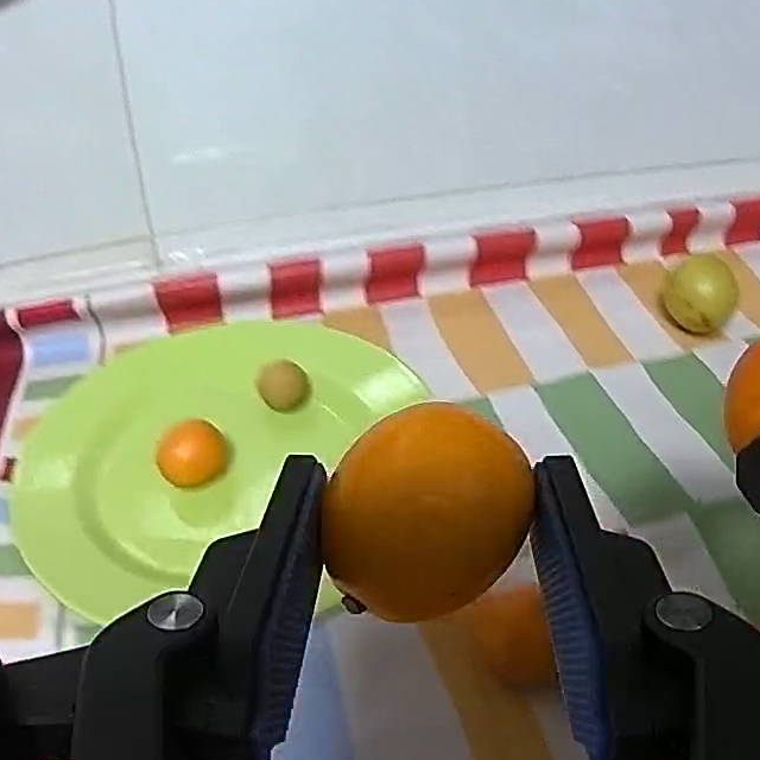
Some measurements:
### Guess how far the small orange fruit located at <432, 499> is from the lens. Report lengths in centimeters. Roughly is fine. Say it as you would aloud.
eleven centimetres

### Do you know how wide the small orange fruit located at <432, 499> is? Report lengths in centimeters. Roughly is fine. Say it as you would aloud.
three centimetres

